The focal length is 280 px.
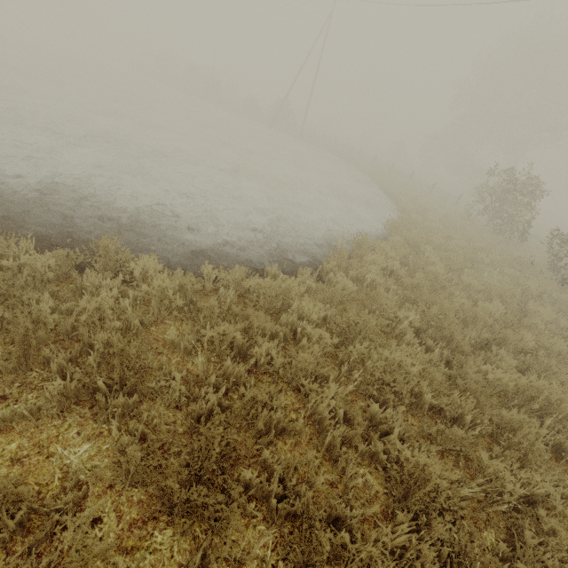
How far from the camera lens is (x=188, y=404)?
2.98 metres

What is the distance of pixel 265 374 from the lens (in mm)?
3633

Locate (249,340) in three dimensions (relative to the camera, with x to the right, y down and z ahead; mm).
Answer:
(-477, 787, 3967)

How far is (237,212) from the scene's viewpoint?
8250 millimetres

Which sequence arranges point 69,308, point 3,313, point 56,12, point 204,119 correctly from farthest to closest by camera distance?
point 56,12 → point 204,119 → point 69,308 → point 3,313

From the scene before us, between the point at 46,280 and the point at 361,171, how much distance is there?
24.8 m

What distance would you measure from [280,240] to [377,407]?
4893 millimetres

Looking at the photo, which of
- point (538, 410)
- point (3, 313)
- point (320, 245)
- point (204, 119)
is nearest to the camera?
point (3, 313)

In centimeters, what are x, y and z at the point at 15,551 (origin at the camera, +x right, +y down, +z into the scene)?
(-175, 175, 185)

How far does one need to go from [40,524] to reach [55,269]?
2.86m

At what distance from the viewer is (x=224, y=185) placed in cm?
1017

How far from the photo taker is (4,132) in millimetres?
7898

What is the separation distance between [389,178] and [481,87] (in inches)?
1031

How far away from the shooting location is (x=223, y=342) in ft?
11.7

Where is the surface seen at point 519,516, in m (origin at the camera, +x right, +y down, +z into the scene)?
(2.44, 2.40, 2.94)

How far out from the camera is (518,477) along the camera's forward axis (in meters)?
2.88

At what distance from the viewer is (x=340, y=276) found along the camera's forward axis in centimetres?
552

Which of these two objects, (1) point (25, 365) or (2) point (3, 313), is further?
(2) point (3, 313)

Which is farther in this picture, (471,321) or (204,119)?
(204,119)

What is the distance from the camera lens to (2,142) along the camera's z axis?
7.28 metres

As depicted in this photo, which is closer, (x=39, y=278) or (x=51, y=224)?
(x=39, y=278)
